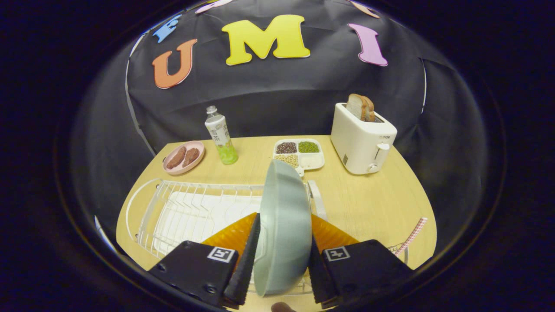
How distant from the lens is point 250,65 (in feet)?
1.491

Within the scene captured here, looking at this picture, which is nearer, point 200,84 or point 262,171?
point 262,171

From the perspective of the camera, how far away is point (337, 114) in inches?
16.11

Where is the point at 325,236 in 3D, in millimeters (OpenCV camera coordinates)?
(35, 71, 90)

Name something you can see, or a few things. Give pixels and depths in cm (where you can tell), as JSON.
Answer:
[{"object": "white wire dish rack", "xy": [191, 212]}, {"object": "wire basket", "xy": [173, 211]}, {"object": "bottle", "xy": [221, 136], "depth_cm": 39.4}, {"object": "pale grey-green plate", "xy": [283, 225]}, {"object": "wooden table", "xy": [368, 203], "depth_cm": 29.5}]

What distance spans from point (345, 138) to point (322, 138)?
0.593ft

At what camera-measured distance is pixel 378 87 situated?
0.463 m

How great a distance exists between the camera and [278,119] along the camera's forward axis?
0.638m

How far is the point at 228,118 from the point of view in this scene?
0.632 m

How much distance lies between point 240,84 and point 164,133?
651mm

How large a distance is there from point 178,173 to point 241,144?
11.45 inches

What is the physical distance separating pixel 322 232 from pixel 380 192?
331mm

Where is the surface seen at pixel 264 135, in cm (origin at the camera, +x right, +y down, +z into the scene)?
(-8.8, -13.7, 69.5)

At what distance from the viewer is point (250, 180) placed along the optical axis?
393 millimetres

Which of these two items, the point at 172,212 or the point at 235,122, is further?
the point at 235,122

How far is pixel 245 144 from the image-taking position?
0.553m

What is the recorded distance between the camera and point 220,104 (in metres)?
0.579

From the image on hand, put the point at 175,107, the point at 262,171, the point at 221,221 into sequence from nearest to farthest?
1. the point at 221,221
2. the point at 262,171
3. the point at 175,107
